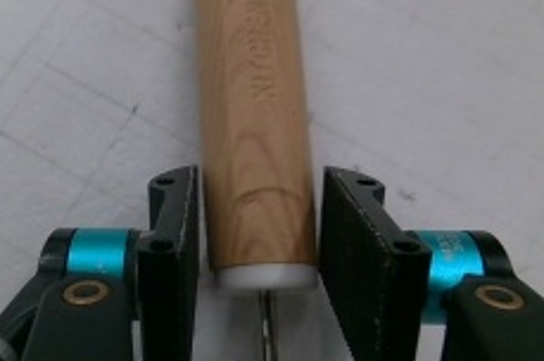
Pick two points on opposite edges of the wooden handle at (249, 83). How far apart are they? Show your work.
True size ≈ 1.9 cm
Endpoints: (199, 87), (301, 79)
Apparent size = √((301 − 199)² + (87 − 79)²) = 102 px
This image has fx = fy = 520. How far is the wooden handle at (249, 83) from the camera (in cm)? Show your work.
Distance = focal length × true size ÷ apparent size = 520 × 1.9 ÷ 102 = 9.7 cm
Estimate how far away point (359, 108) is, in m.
0.124
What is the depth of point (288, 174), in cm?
8.6
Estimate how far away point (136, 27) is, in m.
0.126
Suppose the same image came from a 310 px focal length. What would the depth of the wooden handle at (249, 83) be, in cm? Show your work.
Distance = focal length × true size ÷ apparent size = 310 × 1.9 ÷ 102 = 5.8 cm
